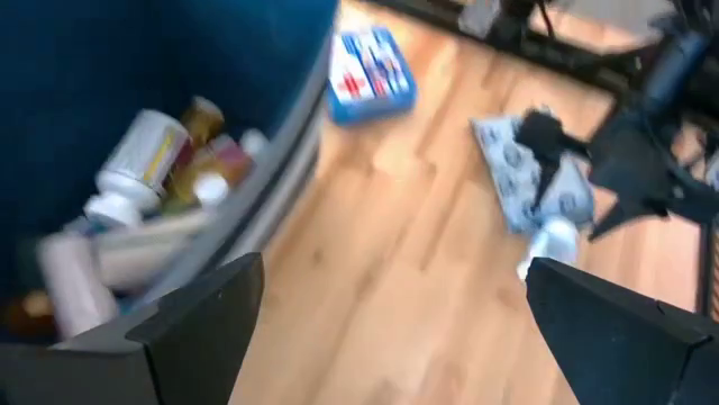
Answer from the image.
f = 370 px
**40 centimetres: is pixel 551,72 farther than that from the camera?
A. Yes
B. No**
A

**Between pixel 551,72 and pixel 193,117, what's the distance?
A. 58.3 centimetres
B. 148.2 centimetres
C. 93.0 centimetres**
A

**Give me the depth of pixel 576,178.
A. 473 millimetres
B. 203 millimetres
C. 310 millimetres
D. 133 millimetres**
A

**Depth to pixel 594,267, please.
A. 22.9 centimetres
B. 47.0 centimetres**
B

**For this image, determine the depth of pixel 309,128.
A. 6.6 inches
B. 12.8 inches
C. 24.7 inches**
B

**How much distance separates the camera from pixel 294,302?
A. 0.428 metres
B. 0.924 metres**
A

